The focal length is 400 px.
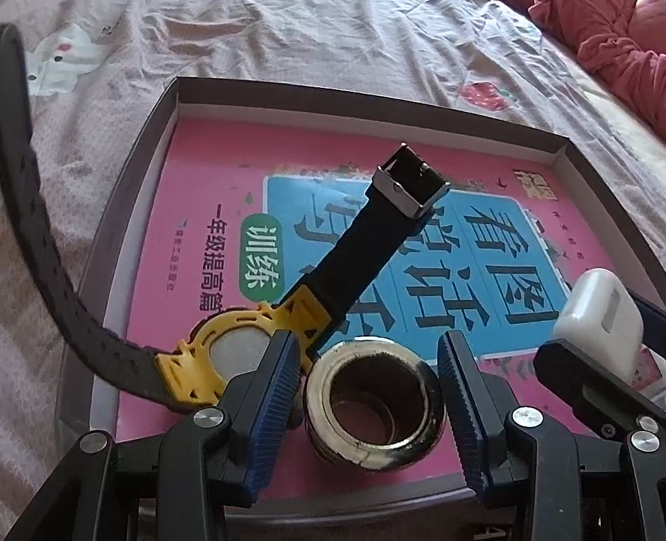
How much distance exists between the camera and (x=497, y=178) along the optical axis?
0.26 m

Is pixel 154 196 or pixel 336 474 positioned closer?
pixel 336 474

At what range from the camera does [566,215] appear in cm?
25.6

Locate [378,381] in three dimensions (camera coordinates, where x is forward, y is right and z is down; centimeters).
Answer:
(12.9, 1.5, 3.7)

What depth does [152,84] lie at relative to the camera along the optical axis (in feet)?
0.85

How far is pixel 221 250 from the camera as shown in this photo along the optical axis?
179mm

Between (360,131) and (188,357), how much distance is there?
18.9 cm

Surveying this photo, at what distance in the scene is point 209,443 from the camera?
0.07 metres

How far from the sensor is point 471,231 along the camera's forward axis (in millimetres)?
221

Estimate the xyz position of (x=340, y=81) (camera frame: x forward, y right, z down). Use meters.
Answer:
(0.309, 0.004, -0.157)

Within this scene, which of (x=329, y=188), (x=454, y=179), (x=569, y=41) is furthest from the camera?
(x=569, y=41)

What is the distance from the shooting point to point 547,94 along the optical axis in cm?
42.7

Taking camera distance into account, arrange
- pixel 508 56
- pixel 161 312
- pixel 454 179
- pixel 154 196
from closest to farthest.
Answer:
pixel 161 312 → pixel 154 196 → pixel 454 179 → pixel 508 56

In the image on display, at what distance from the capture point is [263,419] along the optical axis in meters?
0.09

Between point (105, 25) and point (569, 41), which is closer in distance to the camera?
point (105, 25)

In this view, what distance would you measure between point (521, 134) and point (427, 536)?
0.912 feet

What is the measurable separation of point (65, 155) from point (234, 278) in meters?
0.13

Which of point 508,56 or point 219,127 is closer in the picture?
point 219,127

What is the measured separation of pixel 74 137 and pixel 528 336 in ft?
0.91

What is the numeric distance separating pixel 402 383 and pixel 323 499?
0.165 ft

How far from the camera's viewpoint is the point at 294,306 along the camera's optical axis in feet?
0.47

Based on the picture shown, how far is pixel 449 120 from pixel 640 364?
7.95 inches

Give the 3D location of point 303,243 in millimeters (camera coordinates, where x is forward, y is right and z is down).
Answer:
(192, -14, -13)
